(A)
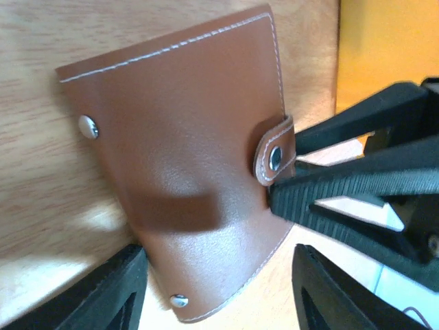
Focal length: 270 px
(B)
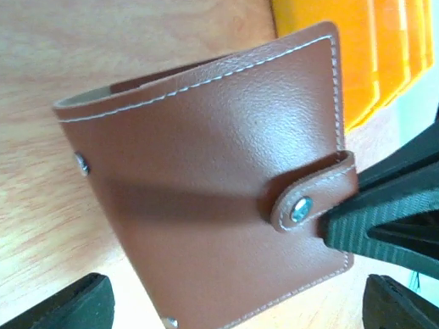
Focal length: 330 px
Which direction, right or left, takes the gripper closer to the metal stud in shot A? Left
